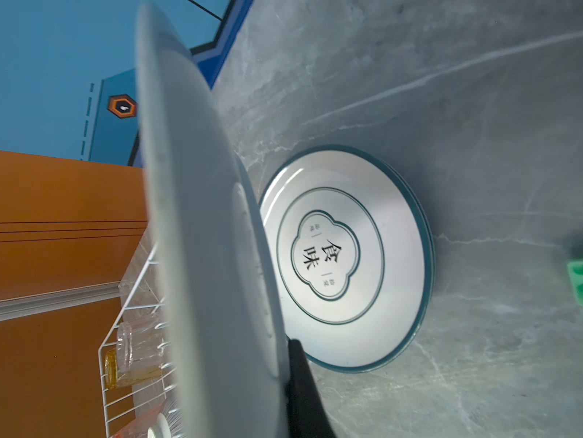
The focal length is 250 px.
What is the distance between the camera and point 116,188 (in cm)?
53.2

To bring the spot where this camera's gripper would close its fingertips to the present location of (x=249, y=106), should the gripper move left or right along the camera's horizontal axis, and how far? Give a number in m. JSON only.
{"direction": "left", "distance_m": 0.054}

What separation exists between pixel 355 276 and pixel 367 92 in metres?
0.152

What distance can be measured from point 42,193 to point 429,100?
0.663m

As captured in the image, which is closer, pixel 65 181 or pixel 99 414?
pixel 65 181

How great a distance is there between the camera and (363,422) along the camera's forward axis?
0.228 meters

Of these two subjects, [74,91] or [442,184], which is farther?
[74,91]

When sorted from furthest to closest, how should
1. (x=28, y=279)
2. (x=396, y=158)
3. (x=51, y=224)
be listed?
(x=28, y=279)
(x=51, y=224)
(x=396, y=158)

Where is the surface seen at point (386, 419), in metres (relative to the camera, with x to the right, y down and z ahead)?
(0.078, 0.157, 0.214)

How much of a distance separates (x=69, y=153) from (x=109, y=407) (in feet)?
2.424

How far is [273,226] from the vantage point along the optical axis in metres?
0.271

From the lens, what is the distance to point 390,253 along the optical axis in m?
0.185

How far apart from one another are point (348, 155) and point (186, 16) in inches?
12.75

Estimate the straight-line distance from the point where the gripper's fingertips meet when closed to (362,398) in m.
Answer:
0.182

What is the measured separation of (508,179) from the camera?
0.159 meters

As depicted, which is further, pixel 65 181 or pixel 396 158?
pixel 65 181

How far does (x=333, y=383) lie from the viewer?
0.249 meters

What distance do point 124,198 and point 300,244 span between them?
51.9 cm

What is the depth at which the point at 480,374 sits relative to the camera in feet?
0.561

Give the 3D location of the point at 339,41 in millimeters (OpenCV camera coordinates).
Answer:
(46, -162, 238)

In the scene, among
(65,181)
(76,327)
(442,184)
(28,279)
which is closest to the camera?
(442,184)

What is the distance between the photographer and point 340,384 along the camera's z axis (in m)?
0.243

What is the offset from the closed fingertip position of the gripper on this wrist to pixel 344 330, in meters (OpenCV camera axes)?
(0.050, 0.041, 0.120)

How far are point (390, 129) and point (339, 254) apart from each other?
10.8 cm

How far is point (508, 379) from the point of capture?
0.530ft

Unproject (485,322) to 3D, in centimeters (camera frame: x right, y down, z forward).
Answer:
(12.5, 6.2, 16.8)

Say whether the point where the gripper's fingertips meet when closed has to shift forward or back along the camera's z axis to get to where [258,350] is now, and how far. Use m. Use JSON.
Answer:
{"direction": "back", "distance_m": 0.018}
